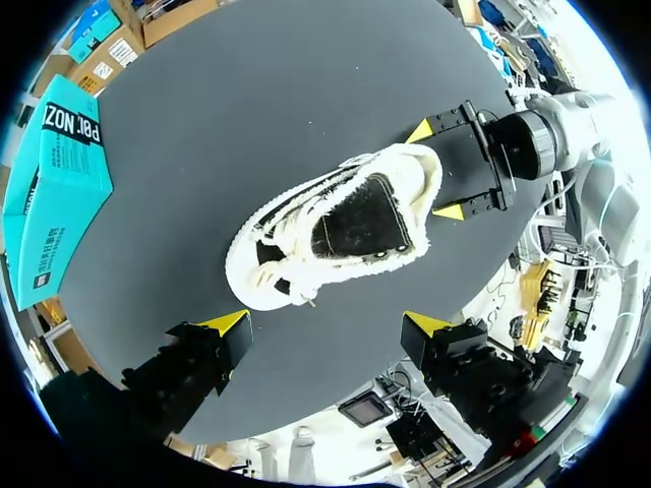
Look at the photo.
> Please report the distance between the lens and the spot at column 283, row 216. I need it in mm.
175 mm.
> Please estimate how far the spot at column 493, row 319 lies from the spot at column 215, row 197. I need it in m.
2.136 m.
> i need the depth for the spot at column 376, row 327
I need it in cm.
27.2 cm.
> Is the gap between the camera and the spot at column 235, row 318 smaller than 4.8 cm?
No.
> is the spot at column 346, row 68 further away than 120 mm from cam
Yes.
